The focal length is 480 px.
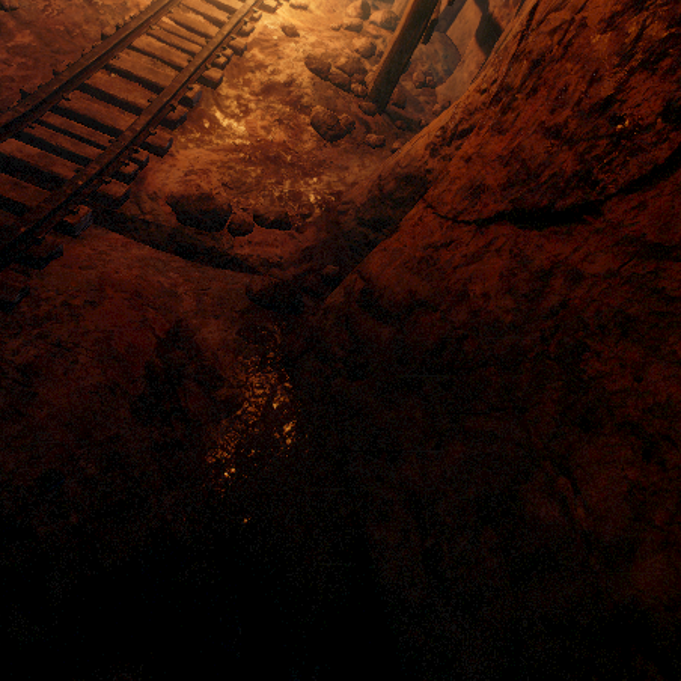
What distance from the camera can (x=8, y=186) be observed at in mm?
2713

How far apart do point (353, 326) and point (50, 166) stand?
2.40 metres

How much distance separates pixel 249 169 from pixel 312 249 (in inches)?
38.8

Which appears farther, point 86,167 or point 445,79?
point 445,79

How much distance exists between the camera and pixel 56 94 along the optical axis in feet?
11.1

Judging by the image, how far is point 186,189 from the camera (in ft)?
11.6

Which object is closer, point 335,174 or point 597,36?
point 597,36

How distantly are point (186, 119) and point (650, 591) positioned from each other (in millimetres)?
4245

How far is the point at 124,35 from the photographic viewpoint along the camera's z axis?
3.98 meters

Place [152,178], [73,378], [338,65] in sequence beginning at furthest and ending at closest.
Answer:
[338,65]
[152,178]
[73,378]

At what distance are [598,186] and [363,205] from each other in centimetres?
222

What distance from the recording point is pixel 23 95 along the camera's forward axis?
3.34m

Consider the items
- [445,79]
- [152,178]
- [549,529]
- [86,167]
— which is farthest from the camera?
[445,79]

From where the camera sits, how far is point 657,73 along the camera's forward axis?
1383 mm

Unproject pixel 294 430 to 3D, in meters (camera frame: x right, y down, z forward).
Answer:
(-0.22, 0.40, 2.27)

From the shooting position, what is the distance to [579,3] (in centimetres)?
176

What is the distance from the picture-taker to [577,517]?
1.35 m

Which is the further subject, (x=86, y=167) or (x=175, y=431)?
(x=86, y=167)

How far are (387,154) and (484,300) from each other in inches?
133

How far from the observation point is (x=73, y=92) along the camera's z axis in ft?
11.8

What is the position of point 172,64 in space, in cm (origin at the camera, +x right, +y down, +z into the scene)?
(-161, -264, 420)

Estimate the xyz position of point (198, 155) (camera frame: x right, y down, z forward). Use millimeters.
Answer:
(-1188, -1537, 3761)

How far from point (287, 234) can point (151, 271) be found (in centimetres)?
110
